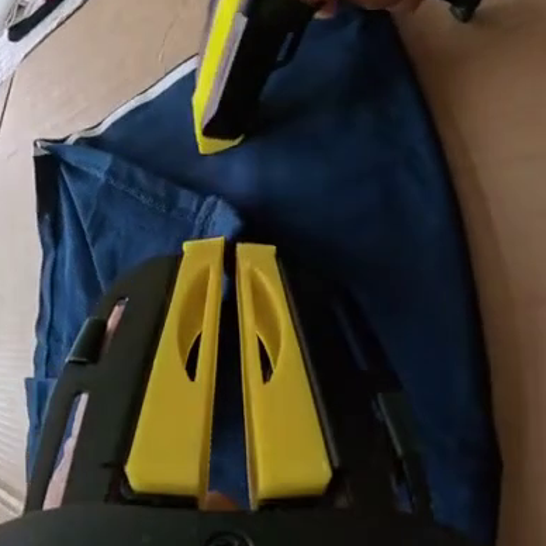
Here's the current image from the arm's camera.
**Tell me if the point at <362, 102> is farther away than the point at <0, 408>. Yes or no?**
No.

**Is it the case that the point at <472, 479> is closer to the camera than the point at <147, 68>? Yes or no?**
Yes.

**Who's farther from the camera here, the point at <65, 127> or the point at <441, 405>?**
The point at <65, 127>.

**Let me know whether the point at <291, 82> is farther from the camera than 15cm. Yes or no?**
Yes.

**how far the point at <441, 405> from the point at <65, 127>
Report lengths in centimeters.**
Approximately 70.3cm.

